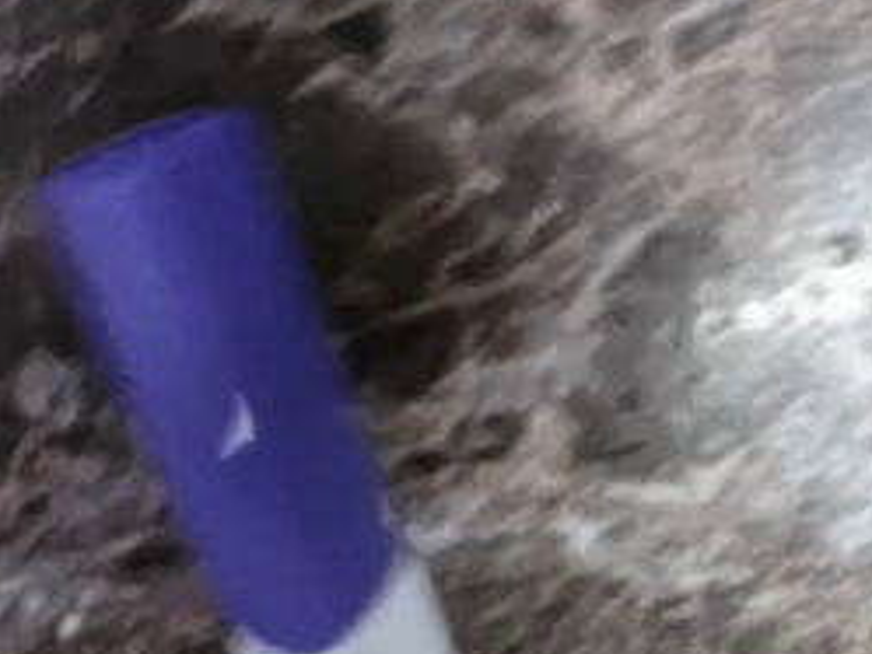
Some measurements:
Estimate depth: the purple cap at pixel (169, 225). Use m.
0.057 metres
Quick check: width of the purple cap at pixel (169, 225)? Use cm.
1.1 centimetres
